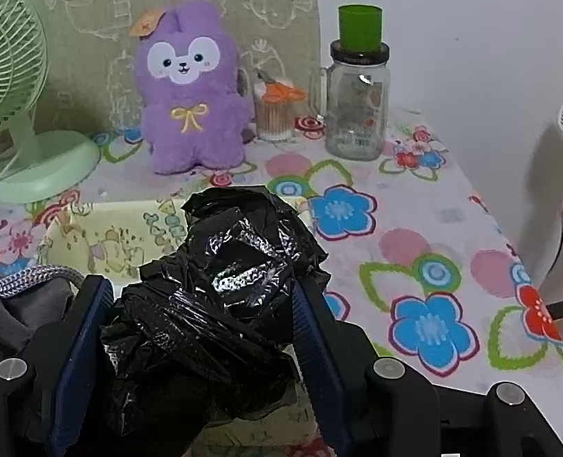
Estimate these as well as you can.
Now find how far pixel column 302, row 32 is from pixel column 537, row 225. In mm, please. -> 693
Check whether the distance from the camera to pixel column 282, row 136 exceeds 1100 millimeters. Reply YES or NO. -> NO
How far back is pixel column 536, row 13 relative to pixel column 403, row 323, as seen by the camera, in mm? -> 210
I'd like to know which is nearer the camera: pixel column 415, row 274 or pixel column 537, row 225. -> pixel column 415, row 274
